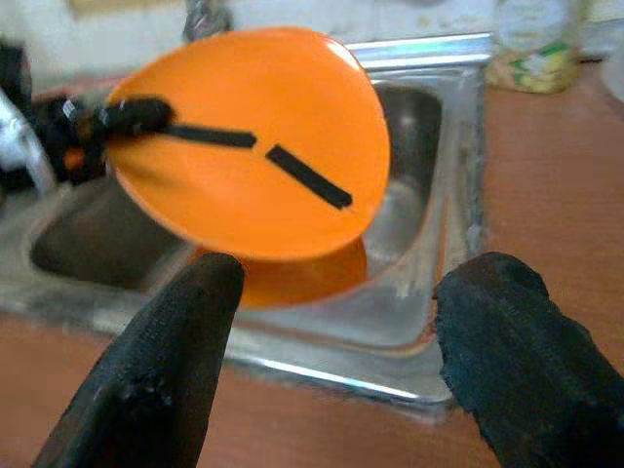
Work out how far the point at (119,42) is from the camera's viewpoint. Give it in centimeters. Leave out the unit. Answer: 69.2
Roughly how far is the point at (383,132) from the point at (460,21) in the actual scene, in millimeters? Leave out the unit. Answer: 298
